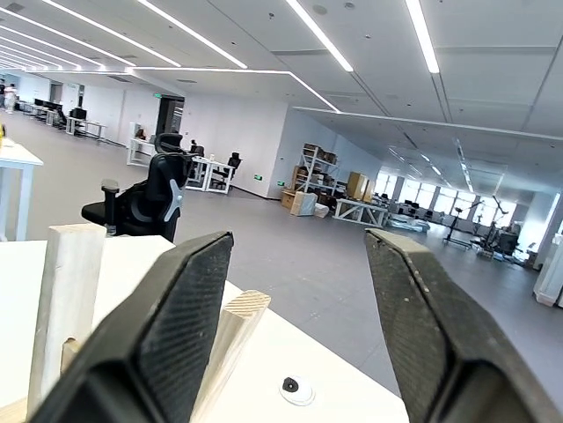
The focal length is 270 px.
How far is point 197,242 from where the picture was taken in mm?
83

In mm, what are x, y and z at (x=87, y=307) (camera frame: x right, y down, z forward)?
(-169, 69, 220)

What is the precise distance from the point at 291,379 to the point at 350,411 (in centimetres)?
10.0

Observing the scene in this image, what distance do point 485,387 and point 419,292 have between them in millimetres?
33

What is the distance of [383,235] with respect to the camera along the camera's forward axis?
0.272ft

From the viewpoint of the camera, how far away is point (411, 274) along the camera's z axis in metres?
0.07

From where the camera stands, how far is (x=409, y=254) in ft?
0.23

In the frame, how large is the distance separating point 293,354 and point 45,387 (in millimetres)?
375

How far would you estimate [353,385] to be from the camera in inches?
18.24

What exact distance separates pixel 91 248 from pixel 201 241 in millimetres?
191

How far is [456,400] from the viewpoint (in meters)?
0.08

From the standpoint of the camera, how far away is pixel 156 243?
81.0 centimetres

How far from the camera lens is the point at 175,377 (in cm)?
6.9

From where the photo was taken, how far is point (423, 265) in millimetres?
69

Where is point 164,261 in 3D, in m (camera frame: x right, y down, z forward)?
(-0.035, 0.010, 0.072)

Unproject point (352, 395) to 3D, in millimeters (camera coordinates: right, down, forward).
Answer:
(98, 282, 441)
